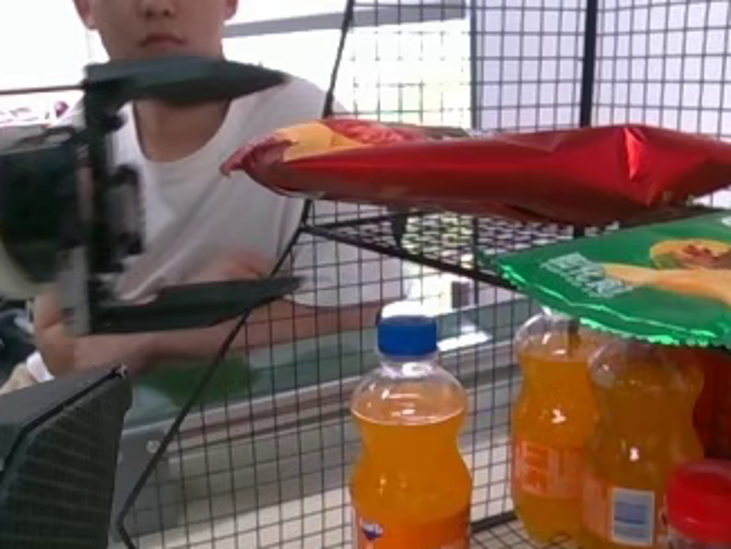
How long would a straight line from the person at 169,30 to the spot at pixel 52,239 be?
22.5 inches
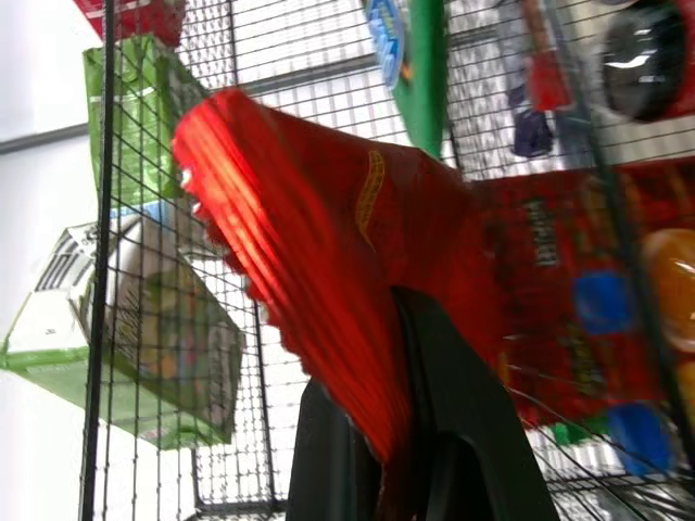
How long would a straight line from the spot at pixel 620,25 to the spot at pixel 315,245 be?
9.4 inches
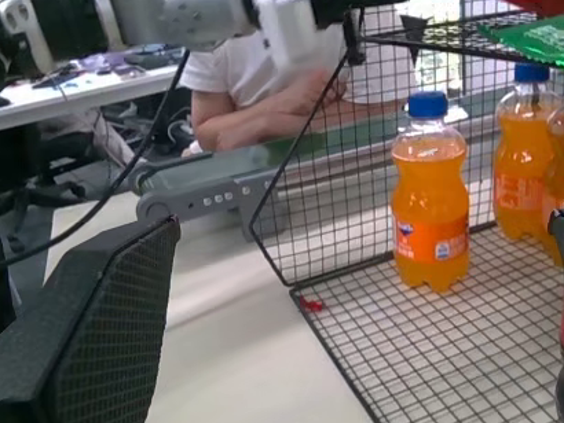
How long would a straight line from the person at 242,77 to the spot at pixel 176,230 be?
42.7 inches
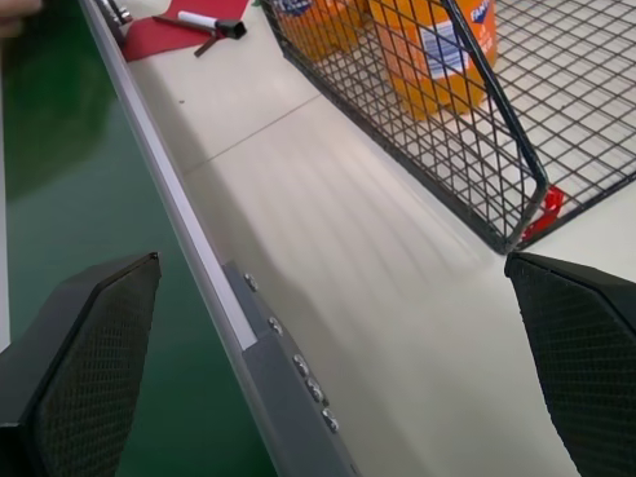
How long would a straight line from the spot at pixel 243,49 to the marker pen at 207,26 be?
2.4 inches
